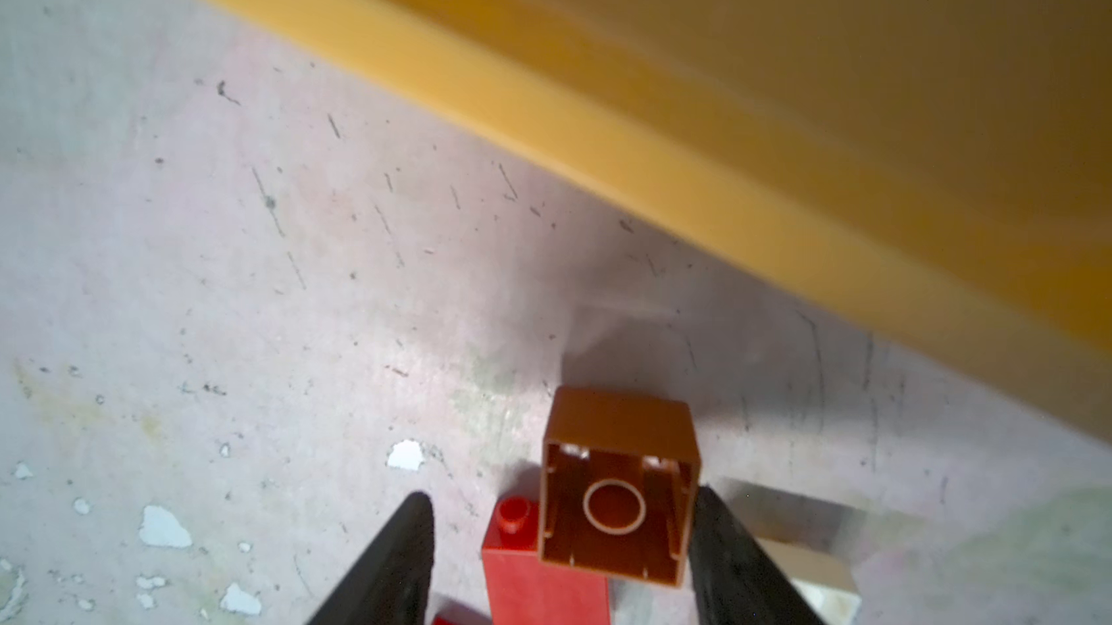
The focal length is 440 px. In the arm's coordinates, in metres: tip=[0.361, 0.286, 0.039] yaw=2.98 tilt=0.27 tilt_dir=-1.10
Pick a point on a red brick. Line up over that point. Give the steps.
Red brick: pixel (539, 583)
Where the gripper would land: (556, 477)
Offset right in the image ≈ -0.005 m
Offset up in the image ≈ -0.032 m
Image right, in the arm's axes = (cos(yaw), sin(yaw)) = (cos(2.98), sin(2.98)) = (-0.987, 0.161)
Image up, in the arm's axes = (-sin(yaw), cos(yaw)) = (-0.161, -0.987)
Move = offset right · image right + offset up · image up = -0.005 · (-0.987, 0.161) + (-0.032) · (-0.161, -0.987) = (0.010, 0.031) m
Goal = tip + move = (0.361, 0.286) + (0.010, 0.031) = (0.371, 0.317) m
Length of the move = √(0.010² + 0.031²) = 0.033 m
Lined up before moving (within 0.02 m)? 0.033 ≥ 0.02, so no
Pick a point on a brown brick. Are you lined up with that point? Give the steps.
Brown brick: pixel (616, 500)
Where the gripper would land: (556, 477)
Offset right in the image ≈ 0.014 m
Offset up in the image ≈ -0.004 m
Image right, in the arm's axes = (cos(yaw), sin(yaw)) = (cos(2.98), sin(2.98)) = (-0.987, 0.161)
Image up, in the arm's axes = (-sin(yaw), cos(yaw)) = (-0.161, -0.987)
Move = offset right · image right + offset up · image up = 0.014 · (-0.987, 0.161) + (-0.004) · (-0.161, -0.987) = (-0.013, 0.006) m
Goal = tip + move = (0.361, 0.286) + (-0.013, 0.006) = (0.348, 0.292) m
Length of the move = √((-0.013)² + 0.006²) = 0.014 m
Lined up (within 0.02 m)? 0.014 < 0.02, so yes
